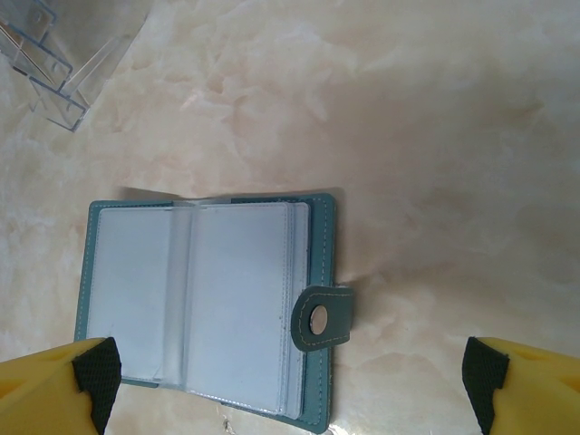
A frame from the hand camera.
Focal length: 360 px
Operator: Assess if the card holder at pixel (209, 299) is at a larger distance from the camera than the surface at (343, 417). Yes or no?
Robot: Yes
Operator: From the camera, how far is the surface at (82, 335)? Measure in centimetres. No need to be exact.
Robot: Approximately 21 centimetres
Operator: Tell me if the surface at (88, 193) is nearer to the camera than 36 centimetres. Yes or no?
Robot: Yes
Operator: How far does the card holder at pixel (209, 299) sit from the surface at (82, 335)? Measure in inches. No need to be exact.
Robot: Approximately 4 inches
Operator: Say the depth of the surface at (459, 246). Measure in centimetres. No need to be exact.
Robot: Approximately 14 centimetres
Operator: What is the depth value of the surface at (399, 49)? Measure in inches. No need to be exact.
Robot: Approximately 6 inches
